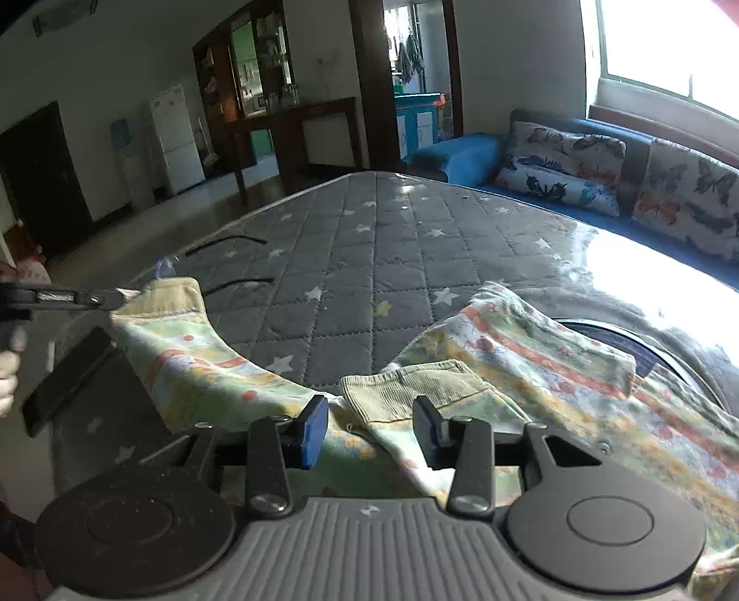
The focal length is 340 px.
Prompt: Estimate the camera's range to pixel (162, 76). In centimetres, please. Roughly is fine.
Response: The camera is 308 centimetres from pixel (162, 76).

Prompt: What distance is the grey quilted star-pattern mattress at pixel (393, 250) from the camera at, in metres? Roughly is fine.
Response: The grey quilted star-pattern mattress at pixel (393, 250) sits about 0.39 metres away.

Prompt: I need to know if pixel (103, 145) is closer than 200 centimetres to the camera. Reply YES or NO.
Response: NO

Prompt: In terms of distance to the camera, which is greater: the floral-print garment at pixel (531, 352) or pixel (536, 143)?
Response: That would be pixel (536, 143).

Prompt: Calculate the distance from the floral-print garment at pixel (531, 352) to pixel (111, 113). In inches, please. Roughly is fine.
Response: Approximately 200 inches.

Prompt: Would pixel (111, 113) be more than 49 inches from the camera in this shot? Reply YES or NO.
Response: YES

